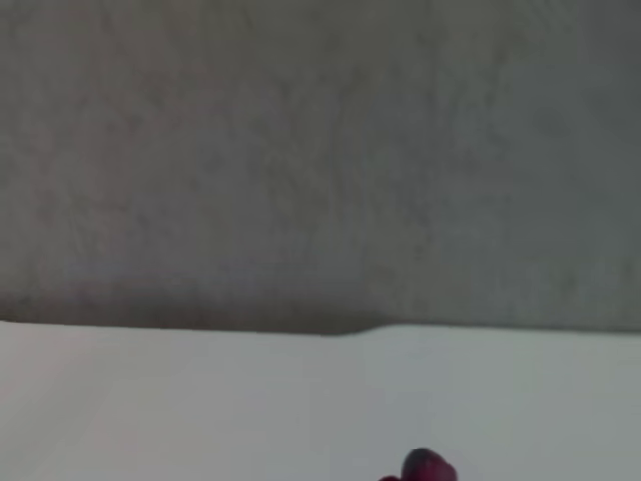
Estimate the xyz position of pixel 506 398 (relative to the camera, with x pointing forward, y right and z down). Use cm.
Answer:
(41.7, 12.2, 10.7)

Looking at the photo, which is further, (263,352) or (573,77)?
(263,352)

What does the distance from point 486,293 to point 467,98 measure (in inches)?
5.93

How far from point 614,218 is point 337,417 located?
0.24m

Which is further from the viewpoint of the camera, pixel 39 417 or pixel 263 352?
pixel 263 352

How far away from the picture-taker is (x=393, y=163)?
0.46m

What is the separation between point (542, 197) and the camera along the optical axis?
17.50 inches

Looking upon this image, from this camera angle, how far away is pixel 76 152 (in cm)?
51.3

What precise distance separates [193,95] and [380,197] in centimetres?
16.6

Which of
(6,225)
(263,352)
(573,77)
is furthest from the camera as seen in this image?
(6,225)

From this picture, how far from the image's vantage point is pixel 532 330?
0.49 m

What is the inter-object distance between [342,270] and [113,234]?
20.4 centimetres

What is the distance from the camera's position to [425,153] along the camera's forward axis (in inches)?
17.92

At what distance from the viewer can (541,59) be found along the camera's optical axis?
1.386 feet

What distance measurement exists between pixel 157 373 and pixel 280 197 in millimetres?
166

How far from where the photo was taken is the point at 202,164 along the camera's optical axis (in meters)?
0.49

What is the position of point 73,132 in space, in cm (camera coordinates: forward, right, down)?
(50.7, -21.0, -9.1)

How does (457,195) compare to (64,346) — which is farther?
(64,346)

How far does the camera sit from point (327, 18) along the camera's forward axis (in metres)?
0.44

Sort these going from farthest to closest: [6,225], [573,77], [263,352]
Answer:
1. [6,225]
2. [263,352]
3. [573,77]

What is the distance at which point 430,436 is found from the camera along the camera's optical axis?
15.23 inches

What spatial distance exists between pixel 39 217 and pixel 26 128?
8.0 centimetres

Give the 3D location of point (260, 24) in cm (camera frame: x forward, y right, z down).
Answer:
(45.3, -4.9, -16.1)
